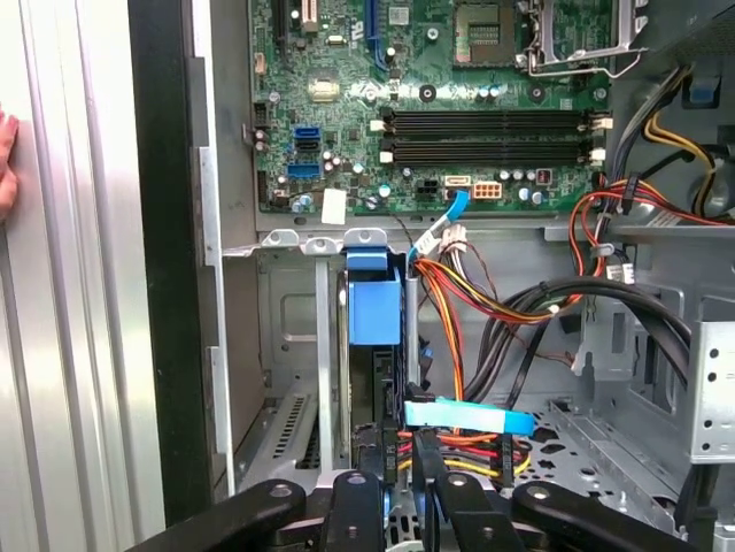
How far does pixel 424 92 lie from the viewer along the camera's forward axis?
1.056 ft

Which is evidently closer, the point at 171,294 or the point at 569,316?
the point at 171,294

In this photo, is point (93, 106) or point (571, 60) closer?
point (571, 60)

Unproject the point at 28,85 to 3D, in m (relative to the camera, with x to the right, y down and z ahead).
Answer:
(-0.254, -0.146, 0.336)

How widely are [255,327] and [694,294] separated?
0.275 m

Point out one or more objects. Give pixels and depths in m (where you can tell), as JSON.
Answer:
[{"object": "flat blue data cable", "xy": [464, 416]}, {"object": "green motherboard", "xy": [345, 104], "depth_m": 0.323}, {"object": "disk", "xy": [374, 309], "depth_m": 0.192}, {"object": "grey drive cage", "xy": [287, 344], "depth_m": 0.358}]

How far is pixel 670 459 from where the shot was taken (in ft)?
0.860

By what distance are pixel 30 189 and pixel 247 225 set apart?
0.602 ft

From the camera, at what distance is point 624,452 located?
0.941ft

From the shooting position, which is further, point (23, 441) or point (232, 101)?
point (23, 441)

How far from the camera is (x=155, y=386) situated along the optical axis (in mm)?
179

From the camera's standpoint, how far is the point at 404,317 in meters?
0.203

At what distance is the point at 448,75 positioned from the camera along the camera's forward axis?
12.64 inches

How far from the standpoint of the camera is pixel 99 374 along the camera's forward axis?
0.363 meters

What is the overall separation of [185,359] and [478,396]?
0.613 feet

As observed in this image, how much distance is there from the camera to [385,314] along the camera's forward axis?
0.632ft

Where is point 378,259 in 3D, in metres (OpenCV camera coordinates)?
(0.005, -0.009, 0.185)

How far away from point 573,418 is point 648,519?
0.115m
